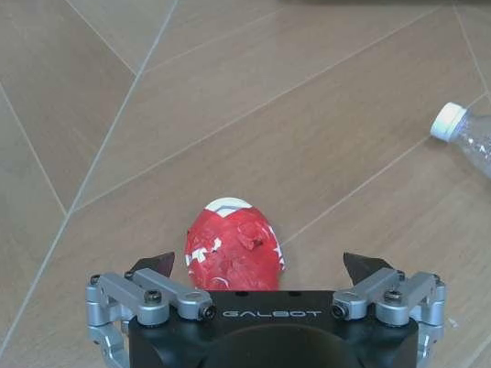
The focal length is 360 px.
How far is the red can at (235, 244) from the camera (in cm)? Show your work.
Physical size ≈ 7.0 cm
Opposite edges: (185, 244), (279, 244)
Apparent size = 279 - 185 = 94 px
Depth = focal length · physical size / apparent size = 360 · 7.0 / 94 = 26.8 cm
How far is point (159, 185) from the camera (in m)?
0.339
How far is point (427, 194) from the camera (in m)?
0.315
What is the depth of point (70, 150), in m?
0.372
